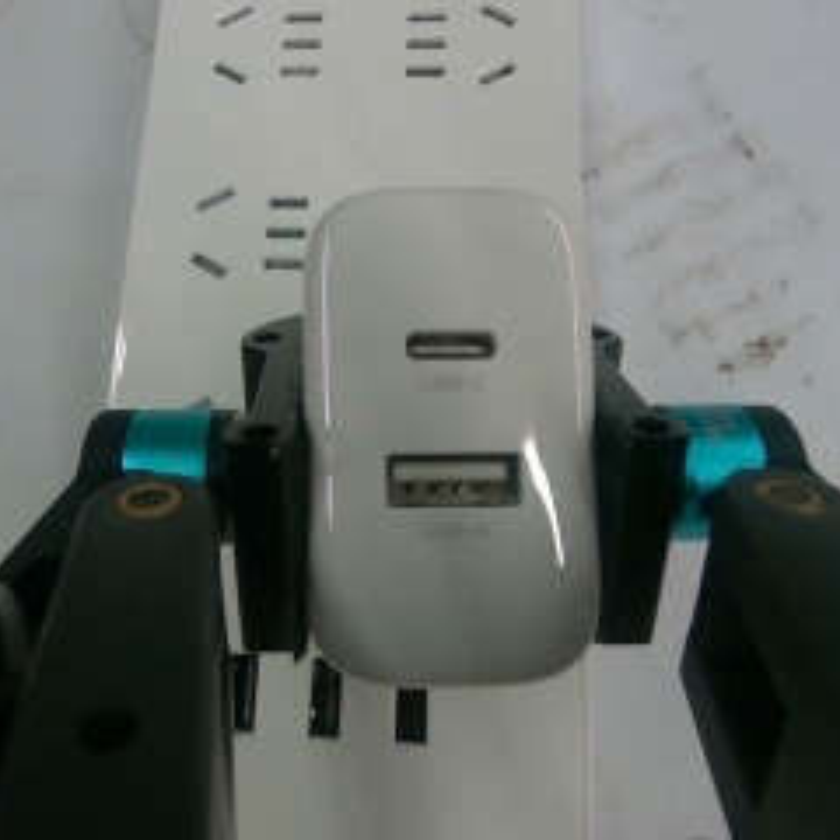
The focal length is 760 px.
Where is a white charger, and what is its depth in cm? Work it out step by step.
Pixel: (453, 435)
Opposite edges: (446, 189), (454, 683)
Apparent span = sqrt((454 - 446)^2 + (683 - 189)^2) = 494 px
Real span ≈ 6.1 cm
Distance = focal length * real span / apparent span = 760 * 6.1 / 494 = 9.4 cm
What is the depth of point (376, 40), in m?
0.154
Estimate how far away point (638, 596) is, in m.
0.091
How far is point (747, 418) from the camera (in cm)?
9.2
